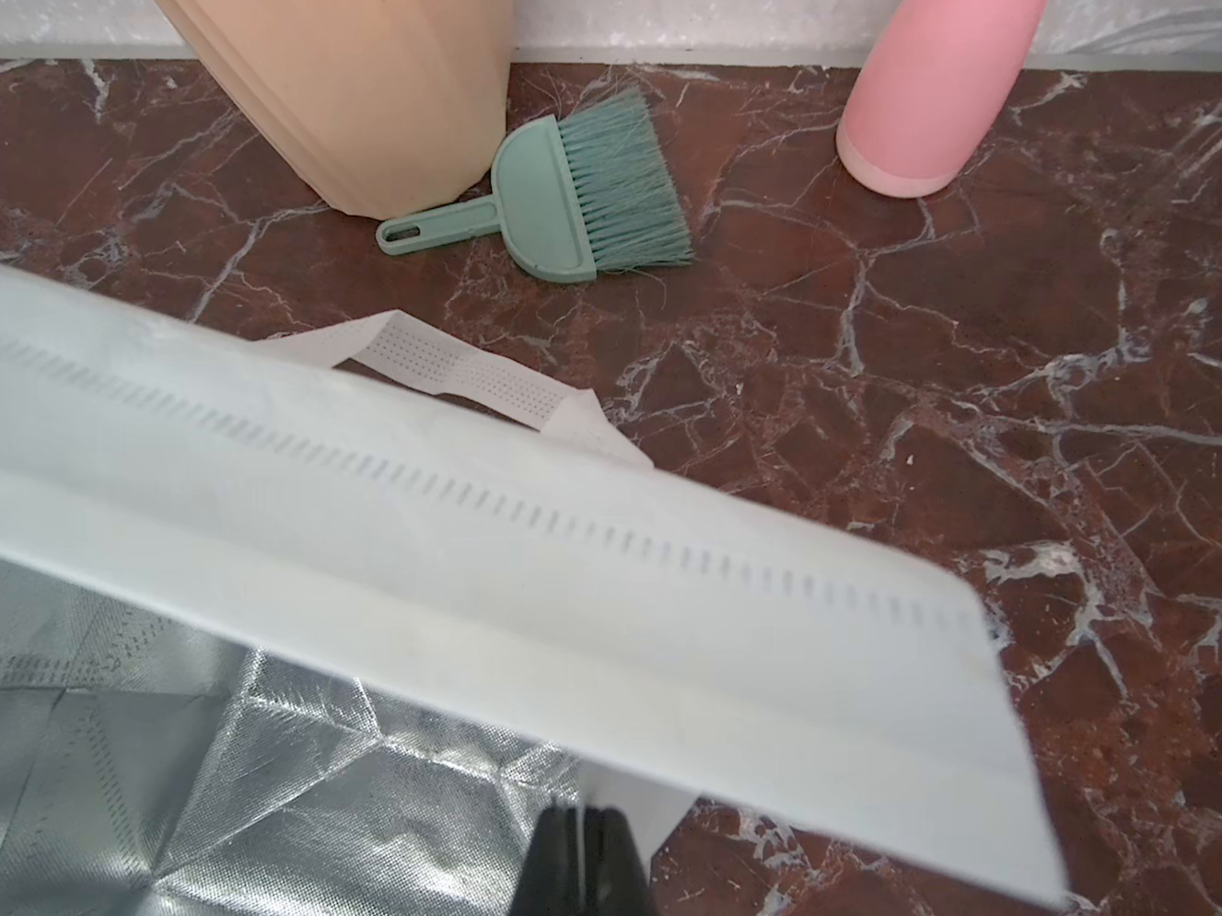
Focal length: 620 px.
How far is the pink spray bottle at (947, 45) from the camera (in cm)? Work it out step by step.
Actual size ≈ 7.4 cm
Edges: (892, 18), (1015, 80)
Size in the image = √((1015 − 892)² + (80 − 18)²) = 138 px
Distance from the camera = focal length × actual size ÷ size in the image = 620 × 7.4 ÷ 138 = 33.2 cm
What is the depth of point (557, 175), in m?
0.413
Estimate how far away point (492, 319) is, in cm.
39.2
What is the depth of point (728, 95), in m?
0.439
